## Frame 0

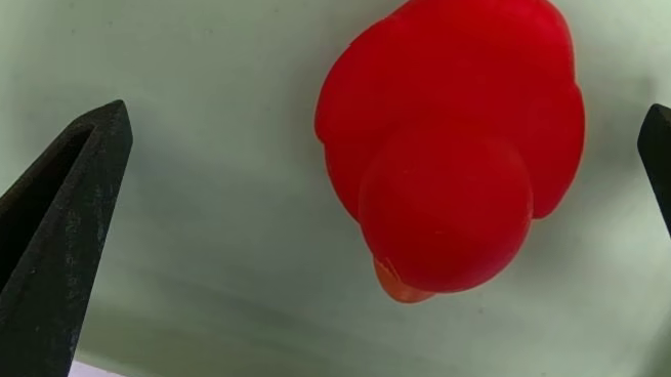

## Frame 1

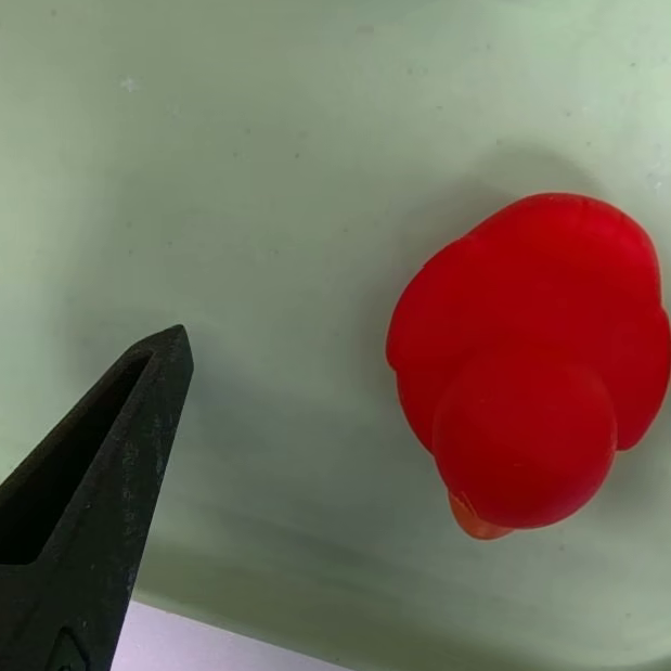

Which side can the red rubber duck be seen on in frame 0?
Right.

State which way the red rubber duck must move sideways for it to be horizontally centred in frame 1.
Left.

